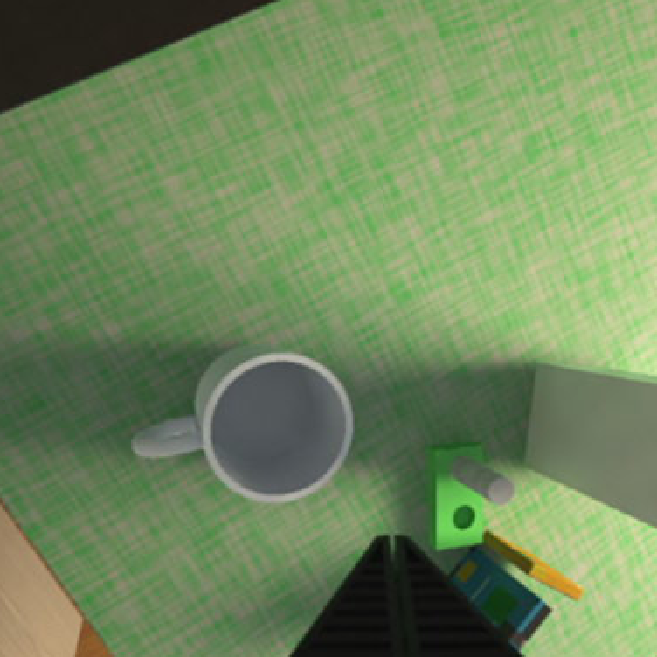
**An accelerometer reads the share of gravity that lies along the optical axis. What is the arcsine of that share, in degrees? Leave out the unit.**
75

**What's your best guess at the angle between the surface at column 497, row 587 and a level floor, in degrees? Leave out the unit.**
90

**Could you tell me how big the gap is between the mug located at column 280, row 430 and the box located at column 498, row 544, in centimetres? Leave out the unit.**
16.2

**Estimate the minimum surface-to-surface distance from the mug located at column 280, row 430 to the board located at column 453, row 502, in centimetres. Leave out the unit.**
8.8

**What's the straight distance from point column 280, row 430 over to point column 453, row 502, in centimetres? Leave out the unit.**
13.7

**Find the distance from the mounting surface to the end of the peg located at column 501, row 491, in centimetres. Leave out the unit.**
5.7

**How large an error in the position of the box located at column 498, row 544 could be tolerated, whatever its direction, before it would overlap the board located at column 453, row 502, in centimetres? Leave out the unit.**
0.7

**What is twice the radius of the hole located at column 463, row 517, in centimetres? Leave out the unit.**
1.9

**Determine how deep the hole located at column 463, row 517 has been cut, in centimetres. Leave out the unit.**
0.9

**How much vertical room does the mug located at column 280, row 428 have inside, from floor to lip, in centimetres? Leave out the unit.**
7.7

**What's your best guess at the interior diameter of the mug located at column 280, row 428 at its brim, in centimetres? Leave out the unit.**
7.4

